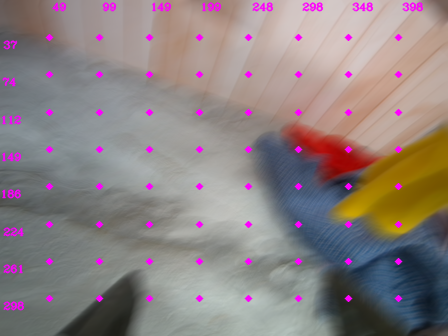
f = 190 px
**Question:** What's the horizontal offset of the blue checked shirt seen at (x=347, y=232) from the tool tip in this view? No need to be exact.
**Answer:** 16 centimetres right

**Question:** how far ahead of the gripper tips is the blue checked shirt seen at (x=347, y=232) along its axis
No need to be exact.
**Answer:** 14 centimetres

